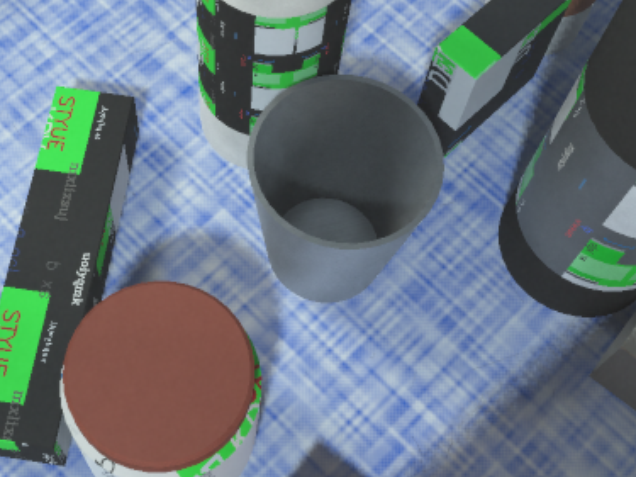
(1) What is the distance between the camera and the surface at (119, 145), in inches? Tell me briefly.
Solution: The camera is 22.1 in from the surface at (119, 145).
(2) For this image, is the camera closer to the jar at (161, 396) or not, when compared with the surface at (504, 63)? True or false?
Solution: True.
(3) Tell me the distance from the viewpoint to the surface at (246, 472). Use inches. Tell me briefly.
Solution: 21.2 in, roughly.
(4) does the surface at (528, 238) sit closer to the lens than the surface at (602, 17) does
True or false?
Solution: True.
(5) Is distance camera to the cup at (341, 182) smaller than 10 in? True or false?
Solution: False.
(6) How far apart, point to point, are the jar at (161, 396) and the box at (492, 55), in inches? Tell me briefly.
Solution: Estimated: 9.6 in.
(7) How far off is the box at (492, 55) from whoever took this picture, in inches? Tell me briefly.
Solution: The camera is 21.6 in from the box at (492, 55).
